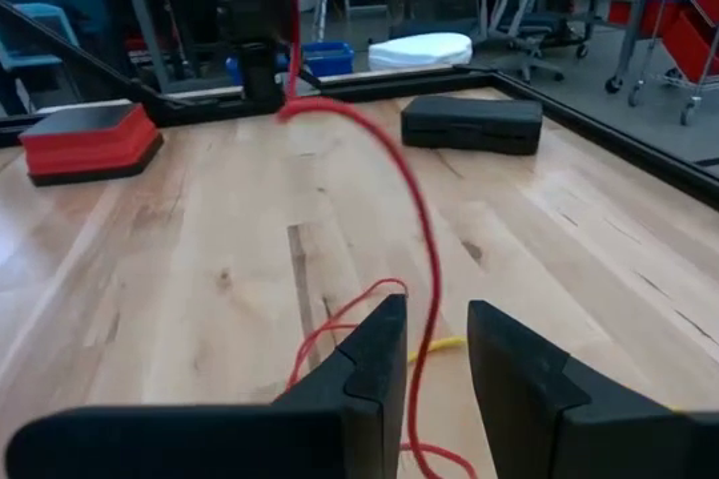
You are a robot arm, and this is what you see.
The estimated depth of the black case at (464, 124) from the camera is 48.2cm.
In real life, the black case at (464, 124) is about 15.6cm long.
